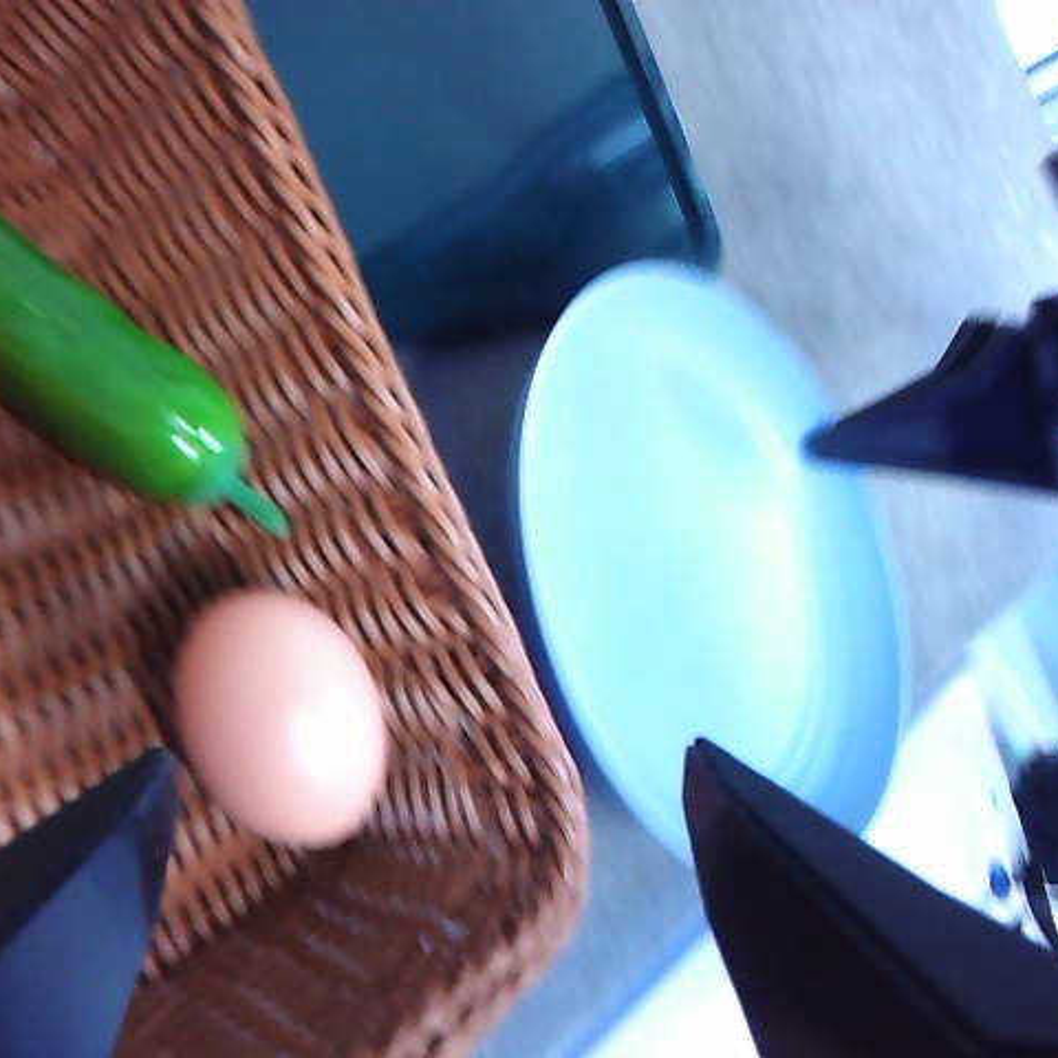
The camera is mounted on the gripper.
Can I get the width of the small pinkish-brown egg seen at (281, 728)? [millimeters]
45 millimeters.
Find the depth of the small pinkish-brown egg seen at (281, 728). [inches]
8 inches.
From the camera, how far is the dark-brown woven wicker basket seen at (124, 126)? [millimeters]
247 millimeters.
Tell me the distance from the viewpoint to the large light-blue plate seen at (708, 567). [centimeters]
40 centimeters.
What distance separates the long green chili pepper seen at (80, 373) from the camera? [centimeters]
21 centimeters.
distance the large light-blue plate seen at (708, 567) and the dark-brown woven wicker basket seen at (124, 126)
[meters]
0.26 meters.
